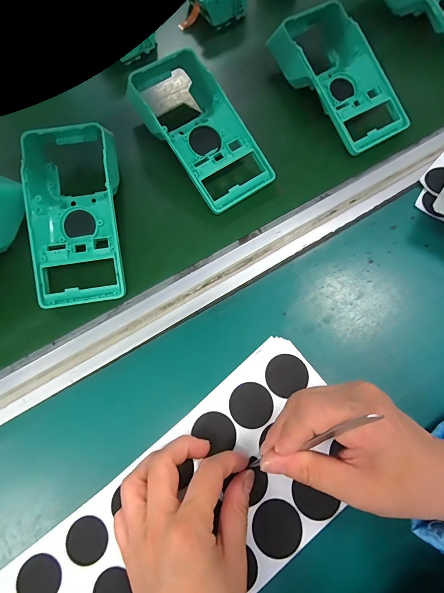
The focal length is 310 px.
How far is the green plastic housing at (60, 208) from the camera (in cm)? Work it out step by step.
Opposite edges: (63, 126), (86, 303)
Real span ≈ 17.7 cm
Apparent span = sqrt((86 - 63)^2 + (303 - 126)^2) = 178 px
Depth = focal length * real span / apparent span = 310 * 17.7 / 178 = 30.8 cm
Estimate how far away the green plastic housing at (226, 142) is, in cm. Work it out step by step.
Opposite edges: (154, 61), (246, 199)
Real span ≈ 17.7 cm
Apparent span = sqrt((246 - 154)^2 + (199 - 61)^2) = 166 px
Depth = focal length * real span / apparent span = 310 * 17.7 / 166 = 33.1 cm
